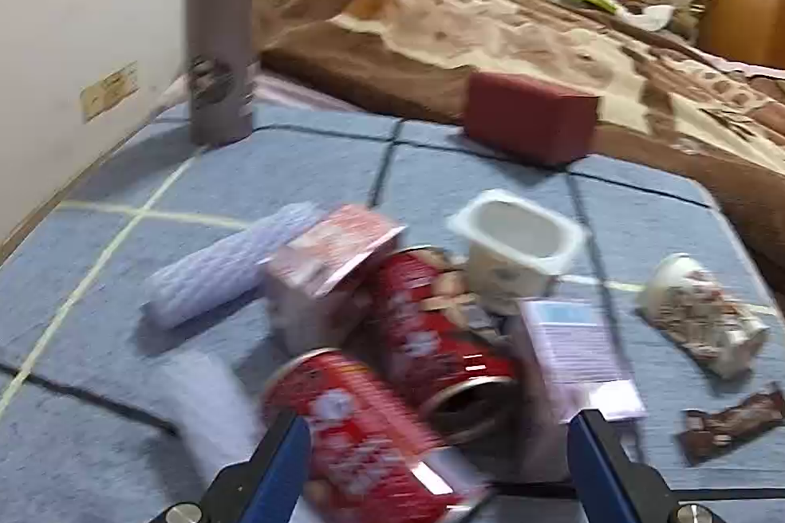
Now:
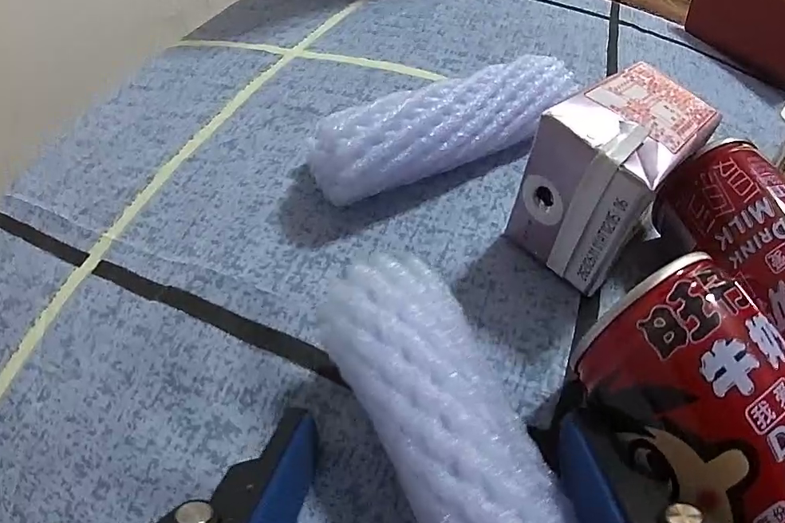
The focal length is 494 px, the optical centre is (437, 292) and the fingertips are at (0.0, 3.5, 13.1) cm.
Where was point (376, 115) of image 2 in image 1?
[185, 267]
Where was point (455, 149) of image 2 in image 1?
[236, 284]
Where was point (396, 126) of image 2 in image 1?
[195, 275]
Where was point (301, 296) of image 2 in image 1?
[147, 387]
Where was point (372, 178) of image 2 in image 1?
[184, 310]
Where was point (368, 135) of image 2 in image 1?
[178, 283]
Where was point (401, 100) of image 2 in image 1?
[202, 254]
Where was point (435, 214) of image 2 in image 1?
[229, 327]
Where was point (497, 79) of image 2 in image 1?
[262, 229]
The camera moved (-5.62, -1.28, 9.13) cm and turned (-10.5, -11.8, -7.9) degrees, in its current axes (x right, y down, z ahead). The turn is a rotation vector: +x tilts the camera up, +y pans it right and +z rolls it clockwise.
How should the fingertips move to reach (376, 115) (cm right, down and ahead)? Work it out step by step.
Match in image 1: (185, 267)
Lens distortion: too large to triangulate
Estimated depth ~ 14.8 cm
Right of the camera ~ -1.9 cm
Down from the camera ~ -5.6 cm
From the fingertips = (right, down, depth) - fingertips = (-1.9, -5.6, 14.8) - (0.0, 3.5, 13.1) = (-1.9, -9.1, 1.7) cm
Between the fingers? no
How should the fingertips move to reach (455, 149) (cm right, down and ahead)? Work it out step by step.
Match in image 1: (236, 284)
Lens distortion: too large to triangulate
Estimated depth ~ 16.2 cm
Right of the camera ~ 0.6 cm
Down from the camera ~ -4.9 cm
From the fingertips = (right, down, depth) - fingertips = (0.6, -4.9, 16.2) - (0.0, 3.5, 13.1) = (0.6, -8.4, 3.1) cm
Between the fingers? no
